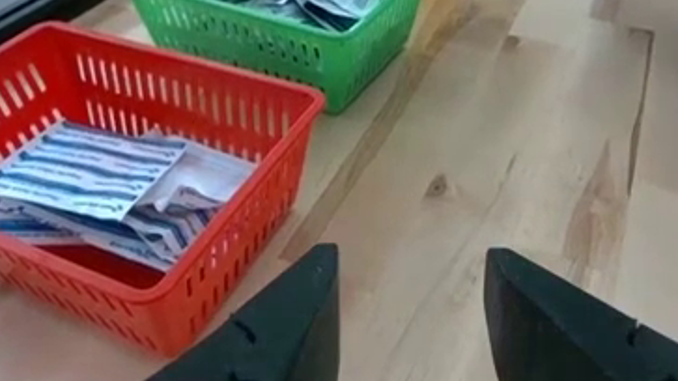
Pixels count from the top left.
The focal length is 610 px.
Should the operator aim the camera further left or right to frame the white printed packet at (x=84, y=170) in the middle?

left

Which side of the image is free of the red basket at (x=71, y=75), right or left?

right

